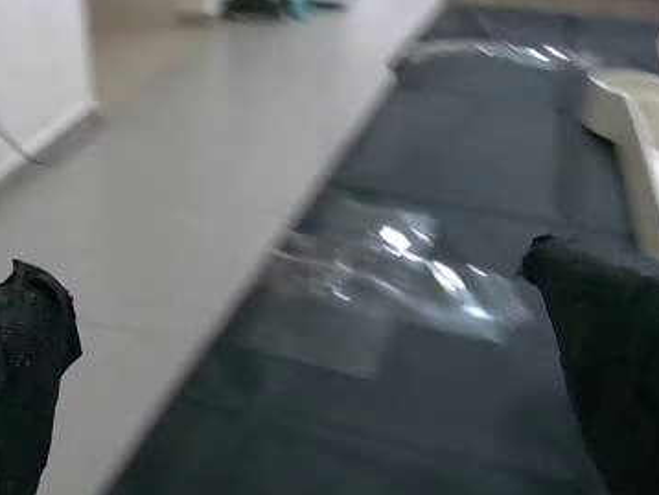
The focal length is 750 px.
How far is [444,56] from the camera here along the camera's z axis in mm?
699

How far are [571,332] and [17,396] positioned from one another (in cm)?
6.6

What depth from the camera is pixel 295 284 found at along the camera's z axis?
344mm

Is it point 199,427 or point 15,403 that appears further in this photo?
point 199,427

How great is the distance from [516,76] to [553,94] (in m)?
0.048

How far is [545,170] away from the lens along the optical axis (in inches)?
18.90

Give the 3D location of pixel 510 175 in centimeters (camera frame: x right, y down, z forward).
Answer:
(11.0, -4.4, 47.1)

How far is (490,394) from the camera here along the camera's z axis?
0.293m

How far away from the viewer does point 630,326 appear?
0.084 metres

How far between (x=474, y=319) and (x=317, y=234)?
3.66 inches

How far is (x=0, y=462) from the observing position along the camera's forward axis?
76mm

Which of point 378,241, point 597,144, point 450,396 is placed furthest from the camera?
point 597,144

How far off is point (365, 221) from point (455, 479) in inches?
6.81

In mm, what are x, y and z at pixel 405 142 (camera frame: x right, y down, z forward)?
(50, -69, 502)

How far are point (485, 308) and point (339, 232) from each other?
8.6cm

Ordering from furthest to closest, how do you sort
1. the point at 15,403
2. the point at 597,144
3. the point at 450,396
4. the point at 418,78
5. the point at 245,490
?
the point at 418,78 → the point at 597,144 → the point at 450,396 → the point at 245,490 → the point at 15,403

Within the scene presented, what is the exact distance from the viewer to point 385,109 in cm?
55.8

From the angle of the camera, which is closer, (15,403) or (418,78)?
(15,403)

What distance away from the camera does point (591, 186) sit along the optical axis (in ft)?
1.526

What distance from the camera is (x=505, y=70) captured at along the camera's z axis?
2.184 ft

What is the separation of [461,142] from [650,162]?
12.0 cm

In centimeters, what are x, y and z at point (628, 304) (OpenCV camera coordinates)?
(3.2, 0.6, 8.5)
